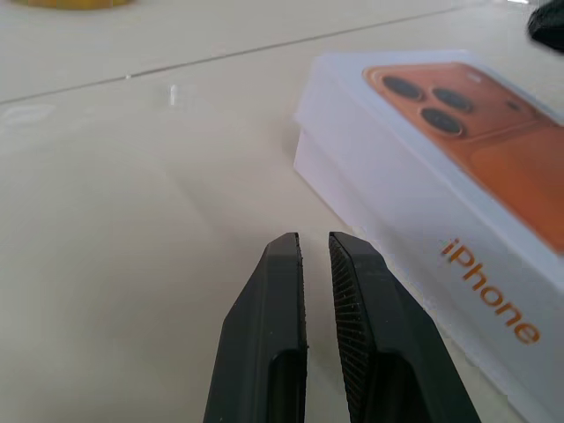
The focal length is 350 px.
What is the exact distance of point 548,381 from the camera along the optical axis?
0.295 ft

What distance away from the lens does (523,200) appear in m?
0.10

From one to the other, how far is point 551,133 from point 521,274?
0.261ft

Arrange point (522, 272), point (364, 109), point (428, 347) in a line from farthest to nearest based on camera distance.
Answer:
point (364, 109), point (522, 272), point (428, 347)

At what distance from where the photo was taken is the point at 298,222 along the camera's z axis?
0.453 feet

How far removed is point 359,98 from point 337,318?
7.1cm

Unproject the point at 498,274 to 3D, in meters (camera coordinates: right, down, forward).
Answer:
(0.057, 0.016, 0.091)

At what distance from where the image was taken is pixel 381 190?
11.7cm

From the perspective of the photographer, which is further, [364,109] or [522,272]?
[364,109]

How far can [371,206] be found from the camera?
0.405 ft

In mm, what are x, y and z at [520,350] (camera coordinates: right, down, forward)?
(65, 37, 93)

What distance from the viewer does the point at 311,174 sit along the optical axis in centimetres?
14.9

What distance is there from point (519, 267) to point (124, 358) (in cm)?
10.5

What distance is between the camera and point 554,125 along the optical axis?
13.9 centimetres

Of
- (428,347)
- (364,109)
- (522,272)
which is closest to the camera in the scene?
(428,347)

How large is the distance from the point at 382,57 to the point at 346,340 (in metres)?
0.11

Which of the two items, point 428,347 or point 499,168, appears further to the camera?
point 499,168

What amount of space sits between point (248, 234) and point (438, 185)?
6.7 centimetres

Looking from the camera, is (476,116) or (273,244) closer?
(273,244)

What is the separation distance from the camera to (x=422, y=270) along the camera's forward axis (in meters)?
0.11

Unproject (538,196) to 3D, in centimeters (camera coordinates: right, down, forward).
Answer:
(7.5, -0.5, 10.0)

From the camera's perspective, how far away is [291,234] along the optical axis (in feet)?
0.33
